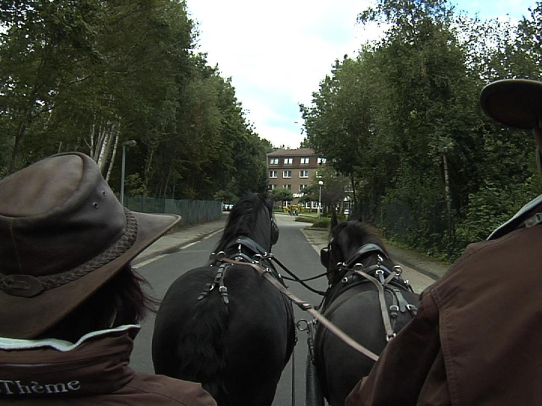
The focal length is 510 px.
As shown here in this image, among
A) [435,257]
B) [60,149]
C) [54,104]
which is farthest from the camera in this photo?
[60,149]

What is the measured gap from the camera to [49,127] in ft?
59.6

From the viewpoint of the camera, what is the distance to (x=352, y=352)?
9.71 ft

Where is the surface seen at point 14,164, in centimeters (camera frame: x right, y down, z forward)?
(-795, -121, 1617)

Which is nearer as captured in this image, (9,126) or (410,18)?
(9,126)

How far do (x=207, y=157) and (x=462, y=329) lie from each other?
39481 millimetres

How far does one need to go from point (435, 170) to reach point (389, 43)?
4.91m

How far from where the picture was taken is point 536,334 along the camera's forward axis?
942 millimetres

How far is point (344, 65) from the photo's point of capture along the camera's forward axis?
31.3 metres

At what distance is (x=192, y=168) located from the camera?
1676 inches

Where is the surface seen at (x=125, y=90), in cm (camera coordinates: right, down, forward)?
(-486, -378, 1724)

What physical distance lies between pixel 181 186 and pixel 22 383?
42945 mm

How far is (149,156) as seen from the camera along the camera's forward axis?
32969 millimetres

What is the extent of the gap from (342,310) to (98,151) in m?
22.4

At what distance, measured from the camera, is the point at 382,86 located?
21.3 metres

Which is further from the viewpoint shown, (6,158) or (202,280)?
(6,158)

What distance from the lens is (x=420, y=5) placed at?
16.4m

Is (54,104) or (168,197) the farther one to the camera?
(168,197)

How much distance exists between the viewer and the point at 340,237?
4.66m

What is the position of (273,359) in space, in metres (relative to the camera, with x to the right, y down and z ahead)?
(0.02, 1.02, 3.29)

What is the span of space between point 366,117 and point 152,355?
2544cm

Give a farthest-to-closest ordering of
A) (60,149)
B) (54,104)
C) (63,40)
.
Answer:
(60,149), (54,104), (63,40)

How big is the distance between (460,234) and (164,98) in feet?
44.5
